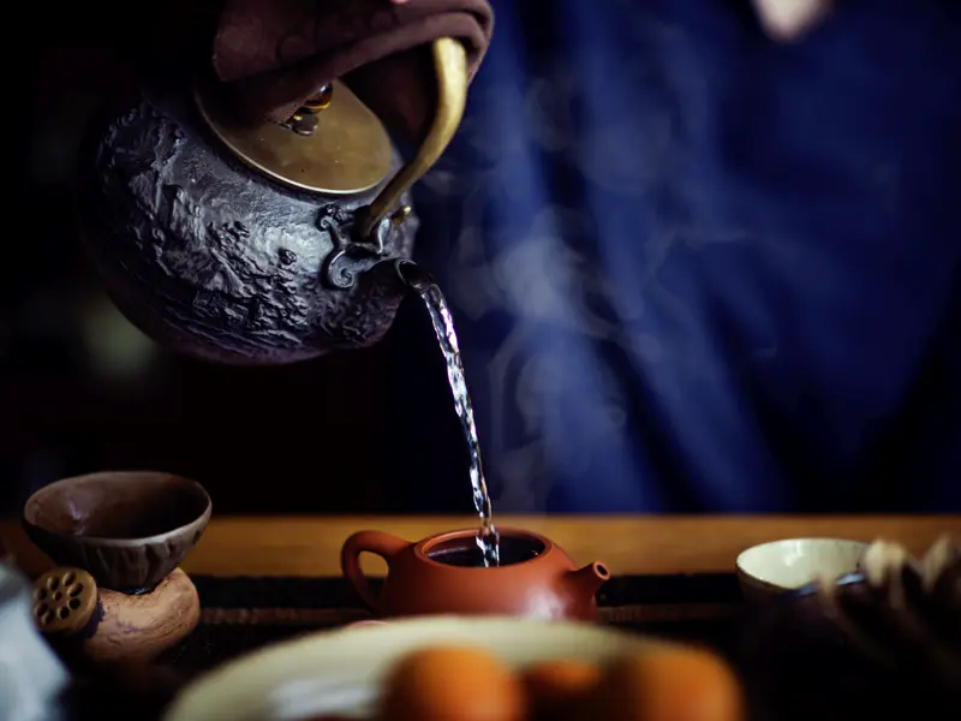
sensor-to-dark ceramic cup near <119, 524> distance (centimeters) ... 72.9
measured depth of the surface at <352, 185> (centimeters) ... 69.1
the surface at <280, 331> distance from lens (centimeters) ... 70.0
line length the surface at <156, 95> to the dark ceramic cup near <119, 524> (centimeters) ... 20.5
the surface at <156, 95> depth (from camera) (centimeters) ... 69.0
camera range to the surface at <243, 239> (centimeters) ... 67.3
